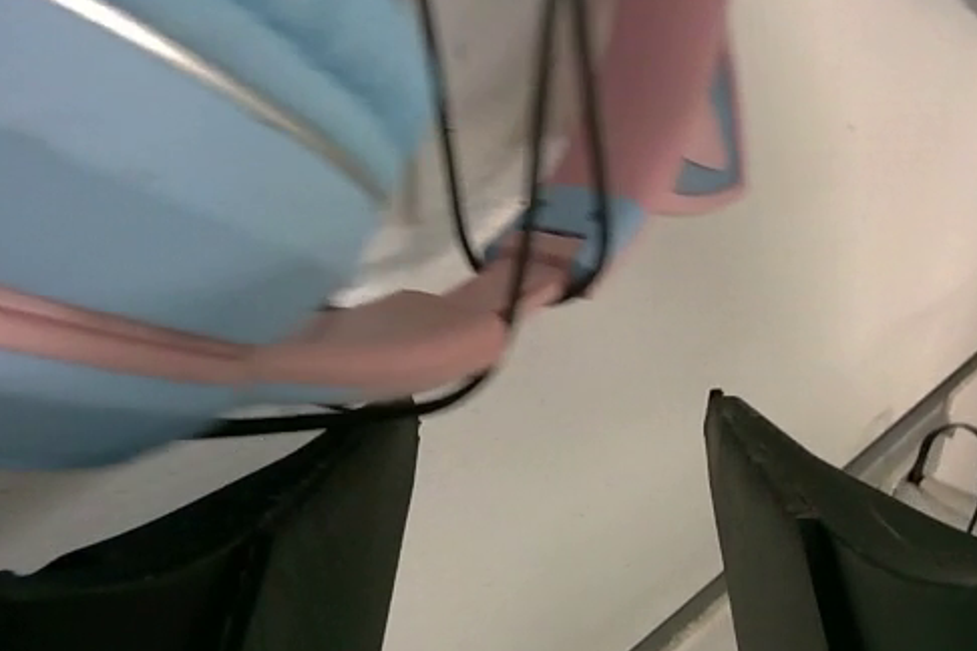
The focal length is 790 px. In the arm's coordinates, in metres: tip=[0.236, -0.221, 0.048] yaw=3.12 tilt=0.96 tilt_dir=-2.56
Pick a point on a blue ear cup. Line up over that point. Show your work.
Blue ear cup: pixel (196, 185)
Going straight down, the gripper lands at: (399, 342)
Gap right in the picture ≈ -0.068 m
Gap up in the picture ≈ 0.060 m
Picture right, in the arm's axes = (cos(yaw), sin(yaw)) = (cos(3.12), sin(3.12)) = (-1.000, 0.022)
Picture up, in the arm's axes = (-sin(yaw), cos(yaw)) = (-0.022, -1.000)
Move = gap right · picture right + gap up · picture up = -0.068 · (-1.000, 0.022) + 0.060 · (-0.022, -1.000) = (0.067, -0.061) m
Goal = tip + move = (0.236, -0.221) + (0.067, -0.061) = (0.303, -0.282) m
Distance to move = √(0.067² + (-0.061)²) = 0.091 m
Lined up to begin with (within 0.02 m)? 0.091 ≥ 0.02, so no
